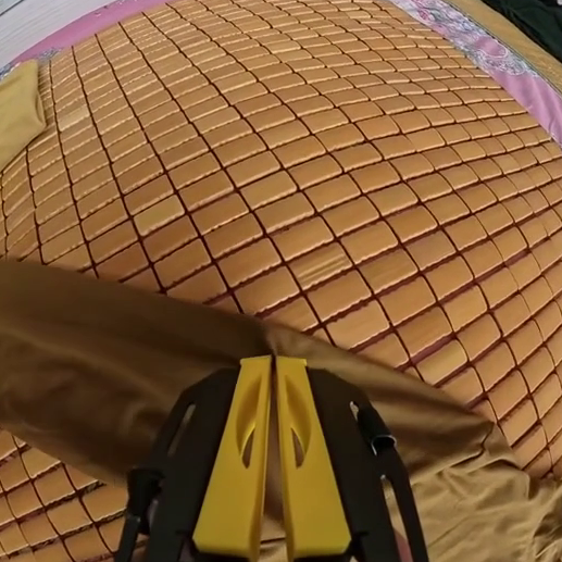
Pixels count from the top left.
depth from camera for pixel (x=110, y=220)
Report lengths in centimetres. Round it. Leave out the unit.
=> 25
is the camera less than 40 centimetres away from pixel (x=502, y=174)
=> yes
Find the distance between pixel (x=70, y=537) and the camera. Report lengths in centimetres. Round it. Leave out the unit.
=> 15
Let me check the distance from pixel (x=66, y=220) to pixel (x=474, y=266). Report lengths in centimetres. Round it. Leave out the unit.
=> 37
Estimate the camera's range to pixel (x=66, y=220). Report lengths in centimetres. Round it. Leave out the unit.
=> 25
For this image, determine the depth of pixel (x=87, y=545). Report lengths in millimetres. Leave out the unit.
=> 146
